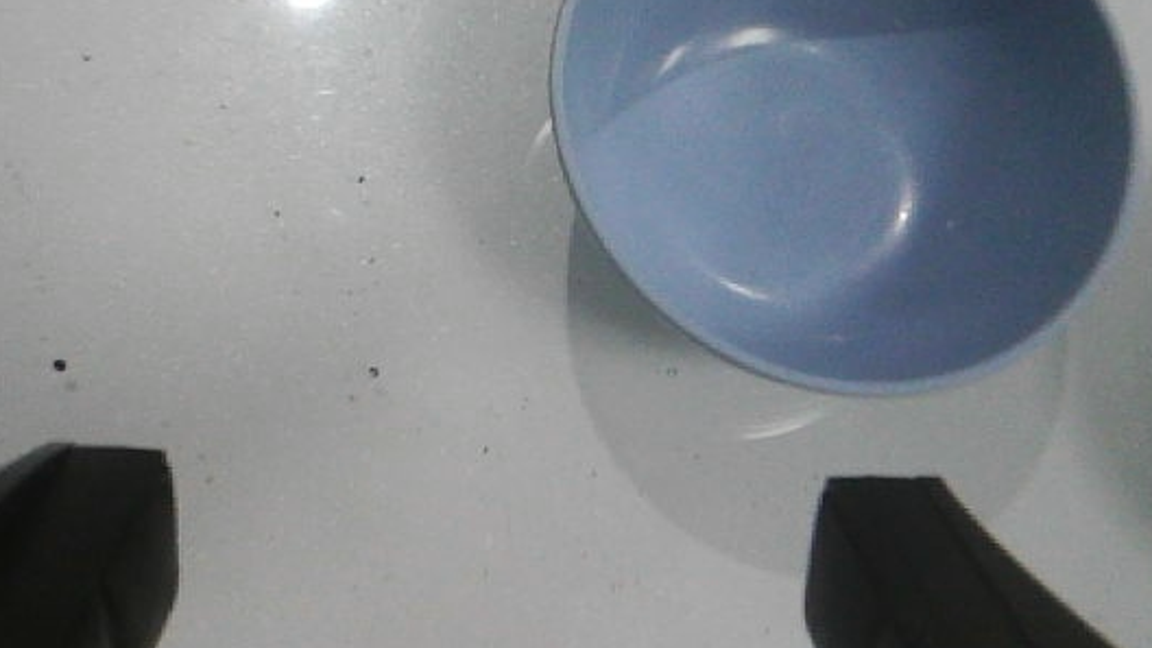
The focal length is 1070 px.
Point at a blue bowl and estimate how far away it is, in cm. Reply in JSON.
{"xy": [838, 79], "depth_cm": 29.6}
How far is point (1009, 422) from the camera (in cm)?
28.3
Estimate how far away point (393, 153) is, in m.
0.290
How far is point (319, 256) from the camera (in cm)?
28.1
